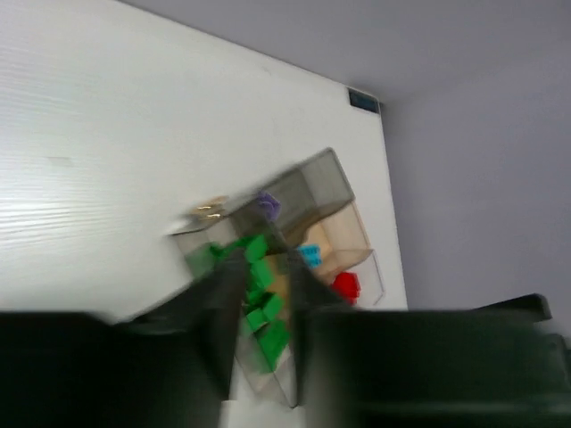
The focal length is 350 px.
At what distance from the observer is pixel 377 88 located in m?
0.676

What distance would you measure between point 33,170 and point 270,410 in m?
0.370

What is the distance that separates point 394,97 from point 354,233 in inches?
14.58

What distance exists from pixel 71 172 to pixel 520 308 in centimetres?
39.6

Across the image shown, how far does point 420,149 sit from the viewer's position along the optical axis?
2.400 feet

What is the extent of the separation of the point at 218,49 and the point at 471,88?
1.629 feet

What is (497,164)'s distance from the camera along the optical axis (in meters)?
0.637

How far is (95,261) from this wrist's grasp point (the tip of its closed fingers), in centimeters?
22.9

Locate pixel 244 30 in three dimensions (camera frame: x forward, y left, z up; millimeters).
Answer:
(434, 43, 233)

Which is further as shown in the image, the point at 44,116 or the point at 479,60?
the point at 479,60

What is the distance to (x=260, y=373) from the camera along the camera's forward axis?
1.404ft

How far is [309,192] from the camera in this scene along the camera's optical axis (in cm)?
53.0

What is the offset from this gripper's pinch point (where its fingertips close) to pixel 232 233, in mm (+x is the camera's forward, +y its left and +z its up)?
(275, 51, -2)

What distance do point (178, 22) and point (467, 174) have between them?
0.570 metres

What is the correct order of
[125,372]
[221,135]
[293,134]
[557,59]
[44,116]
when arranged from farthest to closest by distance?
1. [557,59]
2. [293,134]
3. [221,135]
4. [44,116]
5. [125,372]

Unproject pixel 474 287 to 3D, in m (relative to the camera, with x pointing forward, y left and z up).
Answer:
(0.674, -0.379, -0.136)

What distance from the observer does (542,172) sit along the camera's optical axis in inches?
23.29

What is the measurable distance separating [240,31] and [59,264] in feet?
1.105

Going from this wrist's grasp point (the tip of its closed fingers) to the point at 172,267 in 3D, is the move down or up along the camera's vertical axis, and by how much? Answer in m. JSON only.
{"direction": "down", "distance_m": 0.036}

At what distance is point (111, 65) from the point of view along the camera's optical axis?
1.122 ft

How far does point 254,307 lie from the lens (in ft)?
1.308

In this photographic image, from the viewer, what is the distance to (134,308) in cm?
8.3

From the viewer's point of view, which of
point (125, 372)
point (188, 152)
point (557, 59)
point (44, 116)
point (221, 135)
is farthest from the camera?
point (557, 59)

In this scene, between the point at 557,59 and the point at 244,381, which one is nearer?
the point at 244,381

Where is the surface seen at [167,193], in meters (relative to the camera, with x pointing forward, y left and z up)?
(0.370, 0.118, 0.025)

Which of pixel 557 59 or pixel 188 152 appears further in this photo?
pixel 557 59

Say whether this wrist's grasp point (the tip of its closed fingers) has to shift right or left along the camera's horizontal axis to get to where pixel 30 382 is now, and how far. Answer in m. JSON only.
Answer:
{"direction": "left", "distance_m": 0.025}
